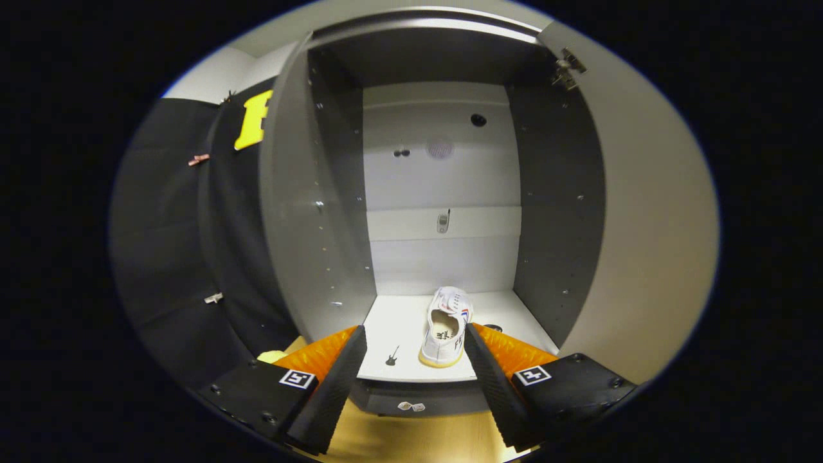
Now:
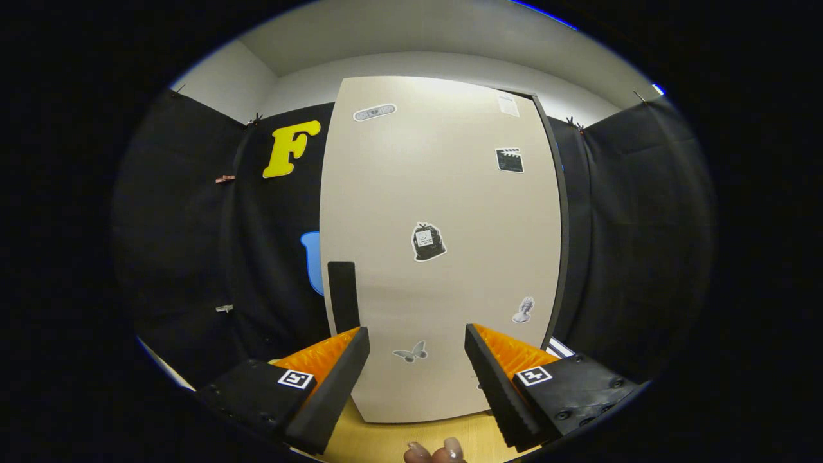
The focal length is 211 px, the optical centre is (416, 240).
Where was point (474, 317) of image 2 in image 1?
hidden
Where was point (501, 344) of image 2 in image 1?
on the gripper
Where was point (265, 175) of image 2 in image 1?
[237, 146]
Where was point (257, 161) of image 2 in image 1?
[229, 134]
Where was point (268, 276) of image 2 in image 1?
[250, 257]
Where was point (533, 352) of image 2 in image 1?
on the gripper
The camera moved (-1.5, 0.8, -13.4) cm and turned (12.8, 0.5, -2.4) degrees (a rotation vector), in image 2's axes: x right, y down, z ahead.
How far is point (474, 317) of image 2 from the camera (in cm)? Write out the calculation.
In image 1: hidden, so can't triangulate
Estimated depth ≈ 26.2 cm
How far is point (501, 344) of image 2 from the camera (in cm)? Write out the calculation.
In image 1: it moves with the camera, so can't triangulate
Estimated depth ≈ 10.9 cm
